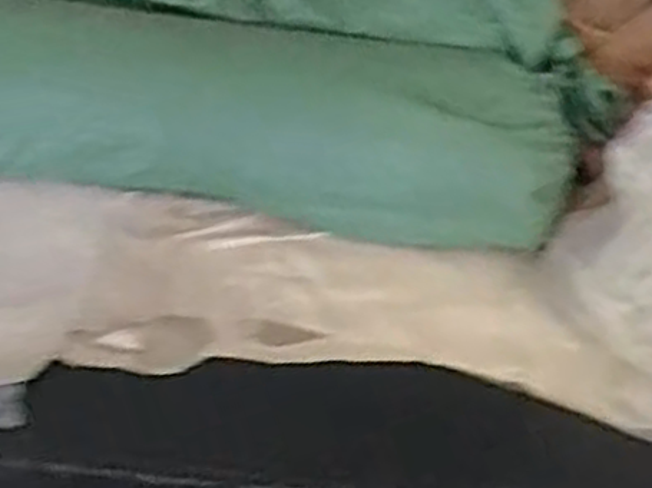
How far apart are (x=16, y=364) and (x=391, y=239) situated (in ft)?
1.447

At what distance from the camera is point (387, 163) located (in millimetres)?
1190

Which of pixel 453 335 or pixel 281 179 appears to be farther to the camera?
pixel 281 179

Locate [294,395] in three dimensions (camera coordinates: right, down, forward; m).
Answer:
(-0.031, 0.154, 1.021)

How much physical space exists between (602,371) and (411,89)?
40.9 cm

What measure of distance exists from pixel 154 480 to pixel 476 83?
60.2 centimetres

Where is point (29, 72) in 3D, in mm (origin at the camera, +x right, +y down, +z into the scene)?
(-348, -203, 1188)

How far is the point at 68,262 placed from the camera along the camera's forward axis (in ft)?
3.620

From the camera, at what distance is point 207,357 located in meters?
1.053

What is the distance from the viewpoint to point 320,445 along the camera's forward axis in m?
0.959

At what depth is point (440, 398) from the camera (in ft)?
3.339

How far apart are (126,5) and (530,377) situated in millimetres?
660

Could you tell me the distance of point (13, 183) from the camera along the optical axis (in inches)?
45.91

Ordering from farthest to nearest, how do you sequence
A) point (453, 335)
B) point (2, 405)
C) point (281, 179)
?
point (281, 179) → point (453, 335) → point (2, 405)

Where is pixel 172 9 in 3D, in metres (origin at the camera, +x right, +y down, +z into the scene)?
(-0.186, -0.287, 1.224)

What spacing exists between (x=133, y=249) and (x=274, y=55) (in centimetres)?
29.2

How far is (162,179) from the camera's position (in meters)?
1.175

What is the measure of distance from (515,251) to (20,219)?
1.845 ft

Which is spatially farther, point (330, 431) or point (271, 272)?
point (271, 272)

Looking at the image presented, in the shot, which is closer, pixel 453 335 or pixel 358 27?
pixel 453 335

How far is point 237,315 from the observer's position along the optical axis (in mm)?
1081

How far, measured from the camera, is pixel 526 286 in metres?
1.108

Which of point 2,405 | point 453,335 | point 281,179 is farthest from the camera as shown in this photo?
point 281,179
